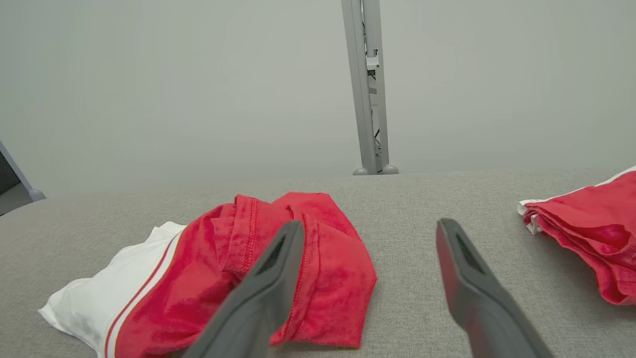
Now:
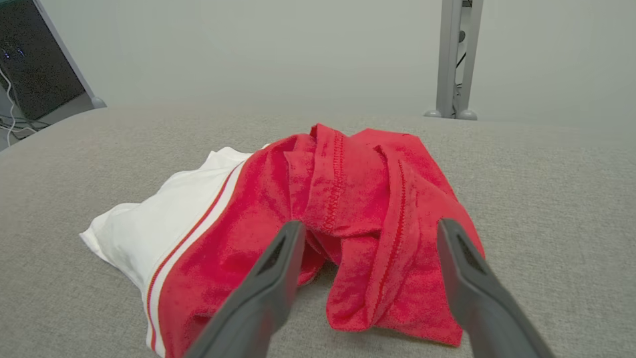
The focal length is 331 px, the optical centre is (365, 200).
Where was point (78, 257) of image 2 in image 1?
[35, 333]
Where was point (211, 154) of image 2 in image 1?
[154, 229]
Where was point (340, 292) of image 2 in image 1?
hidden
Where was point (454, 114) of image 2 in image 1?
[379, 169]
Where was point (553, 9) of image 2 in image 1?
[439, 80]
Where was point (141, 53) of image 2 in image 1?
[82, 143]
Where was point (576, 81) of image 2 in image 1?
[470, 132]
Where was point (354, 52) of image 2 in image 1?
[284, 127]
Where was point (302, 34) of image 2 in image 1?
[236, 115]
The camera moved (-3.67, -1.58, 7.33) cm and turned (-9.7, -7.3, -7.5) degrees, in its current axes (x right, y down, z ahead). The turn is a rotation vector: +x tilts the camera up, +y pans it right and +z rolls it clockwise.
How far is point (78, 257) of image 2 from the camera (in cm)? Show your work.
Match in image 1: (35, 333)
Lens distortion: too large to triangulate
Depth by eye: about 26.4 cm
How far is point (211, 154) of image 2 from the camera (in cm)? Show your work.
Match in image 1: (154, 229)
Lens distortion: small
With the camera's turn undone = (154, 229) rotated by (9.7, 7.3, 7.5) degrees = (210, 149)
Disparity in y = 149 - 154 = -5 px, too small to triangulate
Depth by eye: about 35.4 cm
